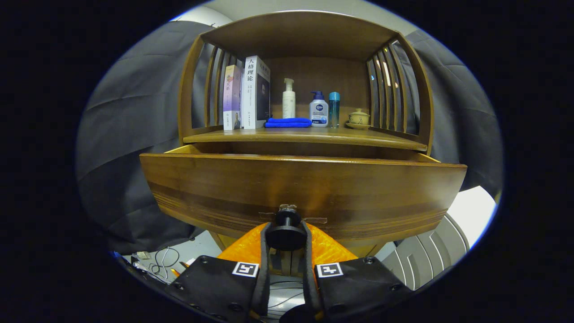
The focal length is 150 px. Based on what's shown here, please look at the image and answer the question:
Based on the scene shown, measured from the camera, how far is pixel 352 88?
47.7 cm

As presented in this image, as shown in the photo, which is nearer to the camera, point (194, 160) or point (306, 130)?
point (194, 160)

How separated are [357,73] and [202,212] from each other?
718 mm

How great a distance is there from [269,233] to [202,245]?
1083 mm

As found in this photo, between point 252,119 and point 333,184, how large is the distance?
1.083 ft

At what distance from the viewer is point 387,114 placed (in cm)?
36.7

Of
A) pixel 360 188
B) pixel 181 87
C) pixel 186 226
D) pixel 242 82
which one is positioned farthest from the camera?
pixel 186 226

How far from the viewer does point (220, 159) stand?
0.14 metres

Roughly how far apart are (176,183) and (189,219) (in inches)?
2.78

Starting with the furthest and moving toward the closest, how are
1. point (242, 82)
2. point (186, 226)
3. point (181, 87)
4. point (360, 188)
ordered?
point (186, 226) > point (242, 82) > point (181, 87) > point (360, 188)

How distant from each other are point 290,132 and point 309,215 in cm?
19.2

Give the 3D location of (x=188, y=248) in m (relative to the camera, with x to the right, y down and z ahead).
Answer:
(-0.744, 0.682, 0.710)

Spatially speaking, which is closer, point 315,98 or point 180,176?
point 180,176

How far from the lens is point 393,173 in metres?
0.12

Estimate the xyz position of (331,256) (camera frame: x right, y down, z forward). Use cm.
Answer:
(2.8, 7.0, 8.0)

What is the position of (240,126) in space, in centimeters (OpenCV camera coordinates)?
(-15.5, -14.4, 41.9)

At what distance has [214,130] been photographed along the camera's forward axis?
1.267 feet

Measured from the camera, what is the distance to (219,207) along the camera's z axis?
6.45 inches

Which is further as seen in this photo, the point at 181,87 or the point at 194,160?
the point at 181,87

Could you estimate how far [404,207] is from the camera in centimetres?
13.9

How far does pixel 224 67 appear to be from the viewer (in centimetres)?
34.5

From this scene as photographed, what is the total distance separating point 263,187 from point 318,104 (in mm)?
390

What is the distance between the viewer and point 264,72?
39.1 cm
